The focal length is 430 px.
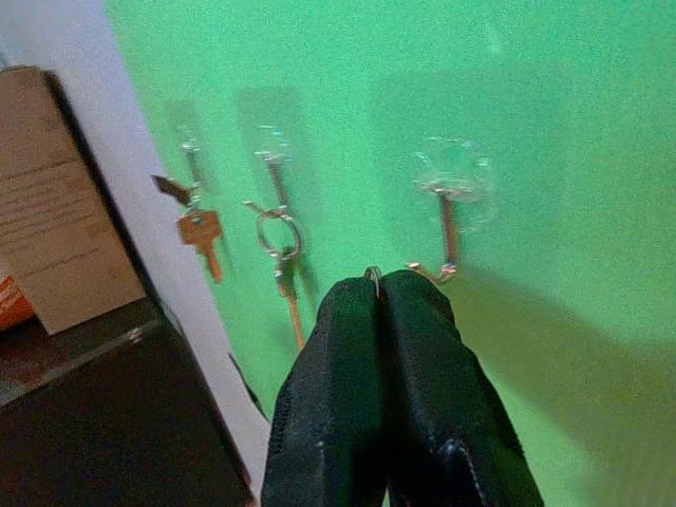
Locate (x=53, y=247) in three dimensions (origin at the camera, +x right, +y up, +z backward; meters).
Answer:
(-0.448, 0.004, -0.673)

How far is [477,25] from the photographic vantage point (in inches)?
3.21

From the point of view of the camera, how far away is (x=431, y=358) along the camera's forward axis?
0.068 metres

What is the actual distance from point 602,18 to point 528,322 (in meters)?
0.064

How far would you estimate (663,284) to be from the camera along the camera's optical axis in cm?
7.4

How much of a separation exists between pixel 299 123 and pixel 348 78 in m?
0.032

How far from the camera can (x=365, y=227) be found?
0.447ft

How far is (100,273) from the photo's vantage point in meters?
0.716

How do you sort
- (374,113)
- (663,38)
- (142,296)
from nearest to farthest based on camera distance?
1. (663,38)
2. (374,113)
3. (142,296)

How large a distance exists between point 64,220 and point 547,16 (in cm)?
75.5

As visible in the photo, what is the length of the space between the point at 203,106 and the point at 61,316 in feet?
2.188

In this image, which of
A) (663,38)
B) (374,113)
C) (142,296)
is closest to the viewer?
(663,38)

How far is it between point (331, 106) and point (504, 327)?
0.256 ft

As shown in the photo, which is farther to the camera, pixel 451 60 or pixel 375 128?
pixel 375 128

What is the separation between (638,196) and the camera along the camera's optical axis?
72 mm

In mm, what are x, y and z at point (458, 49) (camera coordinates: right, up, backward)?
(25, 41, -87)

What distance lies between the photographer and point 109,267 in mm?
719

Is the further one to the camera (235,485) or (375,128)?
(235,485)

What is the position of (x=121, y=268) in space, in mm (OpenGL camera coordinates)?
(-367, -32, -728)

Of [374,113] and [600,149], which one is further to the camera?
[374,113]

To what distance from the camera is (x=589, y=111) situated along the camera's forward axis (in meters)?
0.072

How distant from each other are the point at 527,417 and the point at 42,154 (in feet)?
2.400

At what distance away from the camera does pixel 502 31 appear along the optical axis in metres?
0.078
